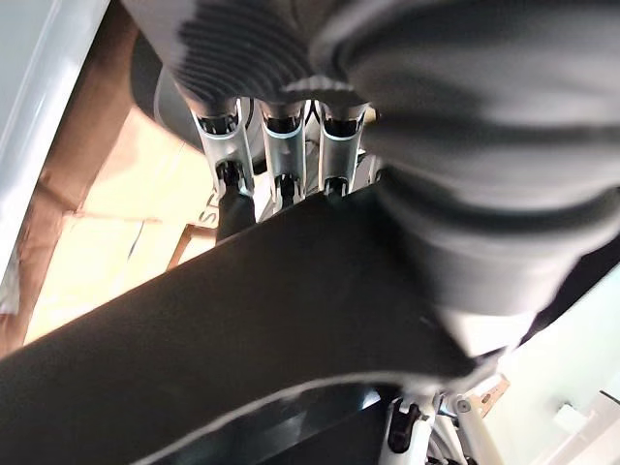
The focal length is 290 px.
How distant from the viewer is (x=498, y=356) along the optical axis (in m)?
0.096

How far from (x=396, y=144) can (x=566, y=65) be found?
28mm

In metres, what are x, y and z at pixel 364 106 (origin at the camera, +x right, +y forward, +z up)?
(0.015, 0.099, 0.047)

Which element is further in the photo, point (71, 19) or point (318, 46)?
point (71, 19)

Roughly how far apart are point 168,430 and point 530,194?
3.87 inches

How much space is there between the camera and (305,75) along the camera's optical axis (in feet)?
0.223

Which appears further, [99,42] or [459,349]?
[99,42]

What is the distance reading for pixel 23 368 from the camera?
7.9cm

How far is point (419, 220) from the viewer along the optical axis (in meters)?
0.070

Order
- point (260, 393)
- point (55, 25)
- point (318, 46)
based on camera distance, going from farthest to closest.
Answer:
point (55, 25) → point (260, 393) → point (318, 46)

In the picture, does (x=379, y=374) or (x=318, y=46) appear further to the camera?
(x=379, y=374)

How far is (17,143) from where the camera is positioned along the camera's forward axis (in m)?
0.213

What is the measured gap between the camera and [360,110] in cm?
10.5

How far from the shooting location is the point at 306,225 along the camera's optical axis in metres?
0.092

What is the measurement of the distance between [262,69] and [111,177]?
271 millimetres

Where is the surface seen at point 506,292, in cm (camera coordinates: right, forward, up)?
(4.8, 7.6, -1.2)

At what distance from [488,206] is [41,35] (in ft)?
0.954

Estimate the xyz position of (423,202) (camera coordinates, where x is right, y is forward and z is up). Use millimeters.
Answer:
(23, 66, 9)

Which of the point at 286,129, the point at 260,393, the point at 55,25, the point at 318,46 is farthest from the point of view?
the point at 55,25

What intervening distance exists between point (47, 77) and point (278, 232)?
9.58 inches

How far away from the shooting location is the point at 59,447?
7.3 cm

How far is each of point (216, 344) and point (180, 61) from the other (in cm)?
7.3

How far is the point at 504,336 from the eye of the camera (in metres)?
0.089
